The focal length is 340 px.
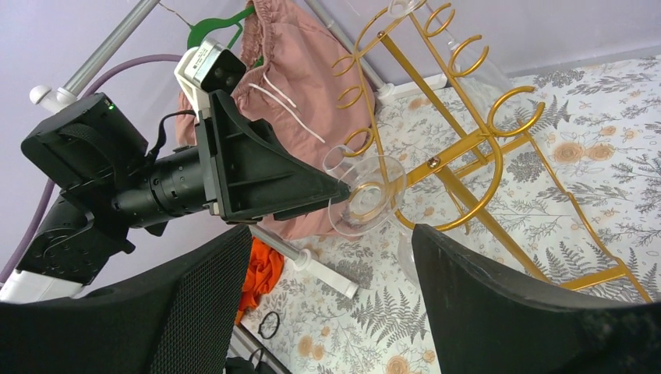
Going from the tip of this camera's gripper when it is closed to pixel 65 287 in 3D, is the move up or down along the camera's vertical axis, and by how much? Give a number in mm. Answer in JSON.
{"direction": "down", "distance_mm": 69}

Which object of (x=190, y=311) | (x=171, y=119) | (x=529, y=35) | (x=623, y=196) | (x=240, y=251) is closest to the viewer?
(x=190, y=311)

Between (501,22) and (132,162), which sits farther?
(501,22)

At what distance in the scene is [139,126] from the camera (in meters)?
0.695

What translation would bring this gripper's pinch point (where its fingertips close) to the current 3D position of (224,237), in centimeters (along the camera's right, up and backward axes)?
(-4.0, 0.1, 2.4)

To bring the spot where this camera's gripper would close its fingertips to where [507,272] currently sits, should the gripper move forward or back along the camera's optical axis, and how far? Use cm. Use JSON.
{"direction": "back", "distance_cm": 5.8}

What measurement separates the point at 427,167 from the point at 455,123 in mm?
289

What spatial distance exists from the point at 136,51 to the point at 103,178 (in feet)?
1.744

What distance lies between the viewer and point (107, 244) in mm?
292

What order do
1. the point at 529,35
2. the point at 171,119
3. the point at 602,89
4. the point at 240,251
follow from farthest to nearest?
the point at 171,119 → the point at 529,35 → the point at 602,89 → the point at 240,251

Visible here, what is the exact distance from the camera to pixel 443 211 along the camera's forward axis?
614mm

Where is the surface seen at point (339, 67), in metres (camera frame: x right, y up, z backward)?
(0.013, 0.291, -0.794)

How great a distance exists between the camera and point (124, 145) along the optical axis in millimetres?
268

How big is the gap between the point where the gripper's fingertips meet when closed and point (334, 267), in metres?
0.592

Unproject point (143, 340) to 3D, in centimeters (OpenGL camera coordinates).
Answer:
(-3.8, -3.0, -6.7)

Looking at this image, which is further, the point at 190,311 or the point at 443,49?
the point at 443,49

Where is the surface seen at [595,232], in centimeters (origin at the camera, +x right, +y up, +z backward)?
(34.3, -5.5, -43.6)

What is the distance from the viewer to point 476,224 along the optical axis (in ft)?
1.819

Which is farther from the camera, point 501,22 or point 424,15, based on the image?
point 424,15

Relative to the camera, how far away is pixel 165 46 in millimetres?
710

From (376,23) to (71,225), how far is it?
69.0cm

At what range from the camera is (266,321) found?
2.544 ft

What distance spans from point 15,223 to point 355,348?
65.6 cm

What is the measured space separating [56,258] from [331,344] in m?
0.468

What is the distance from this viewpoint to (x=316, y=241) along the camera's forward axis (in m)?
0.808

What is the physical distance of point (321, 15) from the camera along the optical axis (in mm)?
760

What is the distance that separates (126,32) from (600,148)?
735 millimetres
